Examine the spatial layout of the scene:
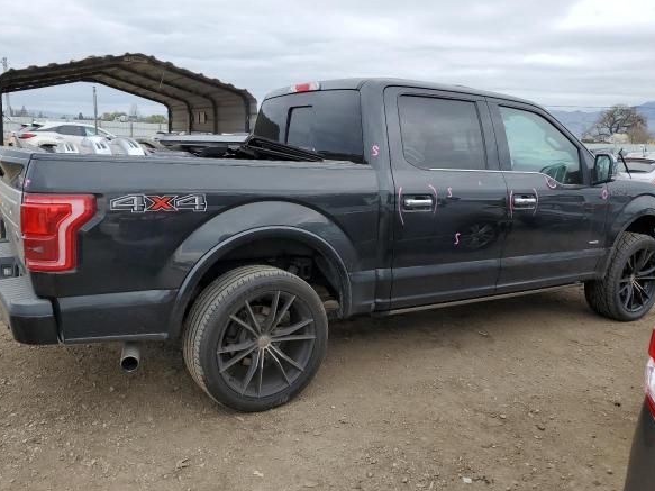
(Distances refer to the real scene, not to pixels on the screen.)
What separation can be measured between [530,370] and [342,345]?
1377 millimetres

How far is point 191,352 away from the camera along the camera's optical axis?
3.03 m

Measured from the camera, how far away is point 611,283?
16.3 ft

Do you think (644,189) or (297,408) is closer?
(297,408)

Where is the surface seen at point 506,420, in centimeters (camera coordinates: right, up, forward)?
(105, -103, 331)

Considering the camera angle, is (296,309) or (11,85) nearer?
(296,309)

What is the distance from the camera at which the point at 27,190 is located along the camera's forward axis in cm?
258

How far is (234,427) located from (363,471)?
0.79 metres

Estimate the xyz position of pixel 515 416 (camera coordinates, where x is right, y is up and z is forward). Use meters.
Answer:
(1.12, -1.02, 3.36)

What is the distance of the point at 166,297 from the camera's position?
115 inches

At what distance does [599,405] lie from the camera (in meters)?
3.56

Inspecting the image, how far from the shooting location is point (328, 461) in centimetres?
287

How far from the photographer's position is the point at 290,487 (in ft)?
8.73

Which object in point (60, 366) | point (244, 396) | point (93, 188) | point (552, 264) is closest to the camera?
point (93, 188)

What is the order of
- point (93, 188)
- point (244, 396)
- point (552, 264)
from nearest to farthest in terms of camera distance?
1. point (93, 188)
2. point (244, 396)
3. point (552, 264)

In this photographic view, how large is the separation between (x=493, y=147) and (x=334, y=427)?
2.33m

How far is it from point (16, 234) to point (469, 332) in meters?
3.39

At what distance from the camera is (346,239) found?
3432 millimetres

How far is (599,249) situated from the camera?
4.78 metres

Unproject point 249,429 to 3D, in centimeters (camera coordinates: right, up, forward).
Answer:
(-43, -102, 312)

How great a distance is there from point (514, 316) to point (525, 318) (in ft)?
0.32

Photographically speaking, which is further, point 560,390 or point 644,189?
point 644,189

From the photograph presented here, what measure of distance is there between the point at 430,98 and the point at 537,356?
2084 mm
